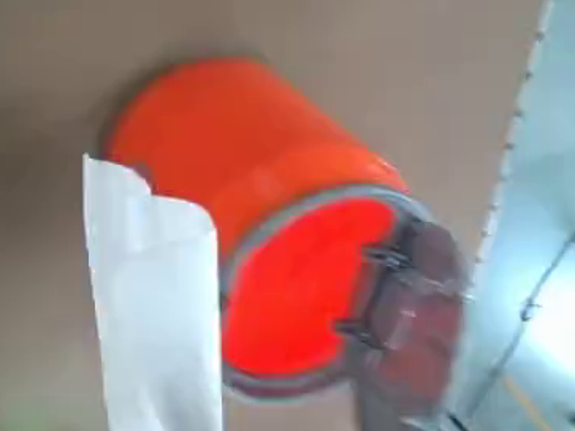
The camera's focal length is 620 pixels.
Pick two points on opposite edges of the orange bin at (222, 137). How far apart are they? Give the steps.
True span ≈ 21.1 cm
Opposite edges: (200, 62), (338, 321)
Span in the image = √((338 − 200)² + (321 − 62)²) = 293 px
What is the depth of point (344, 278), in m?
0.405
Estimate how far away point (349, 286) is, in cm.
41.1
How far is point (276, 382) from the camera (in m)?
0.416
